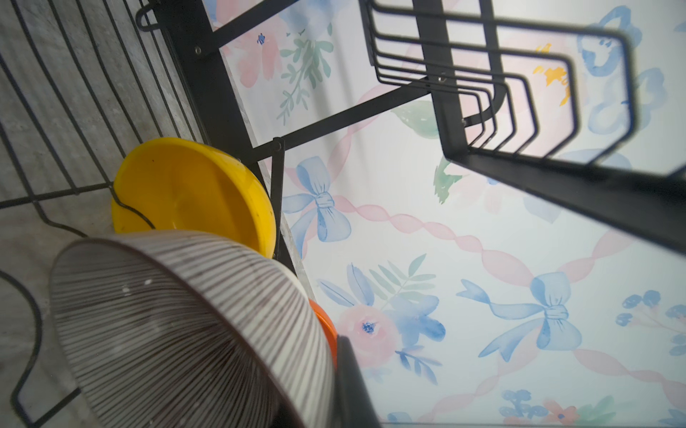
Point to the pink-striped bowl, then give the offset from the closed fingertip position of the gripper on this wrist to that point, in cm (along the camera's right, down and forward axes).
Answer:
(167,325), offset (-7.5, 0.0, 2.1)

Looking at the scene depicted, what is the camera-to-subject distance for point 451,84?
17.6cm

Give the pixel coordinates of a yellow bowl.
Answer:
(193, 189)

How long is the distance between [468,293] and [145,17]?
539mm

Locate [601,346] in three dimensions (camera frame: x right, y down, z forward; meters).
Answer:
(0.448, 0.199, 0.386)

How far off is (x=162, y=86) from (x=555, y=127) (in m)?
0.462

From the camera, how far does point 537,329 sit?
400mm

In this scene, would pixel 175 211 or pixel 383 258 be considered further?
pixel 383 258

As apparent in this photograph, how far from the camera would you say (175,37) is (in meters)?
0.219

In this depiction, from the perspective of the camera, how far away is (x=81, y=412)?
0.439 feet

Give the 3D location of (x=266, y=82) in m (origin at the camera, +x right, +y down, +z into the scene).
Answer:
(-0.088, -0.186, 0.361)

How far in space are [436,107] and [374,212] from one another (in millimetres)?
226

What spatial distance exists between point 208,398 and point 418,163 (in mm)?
348

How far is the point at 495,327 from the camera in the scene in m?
0.415

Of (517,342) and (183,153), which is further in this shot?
(517,342)

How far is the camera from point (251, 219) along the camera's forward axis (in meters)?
0.136

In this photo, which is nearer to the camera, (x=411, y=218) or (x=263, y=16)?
(x=263, y=16)

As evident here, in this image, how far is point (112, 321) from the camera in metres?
0.103

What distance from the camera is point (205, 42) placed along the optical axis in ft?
0.703
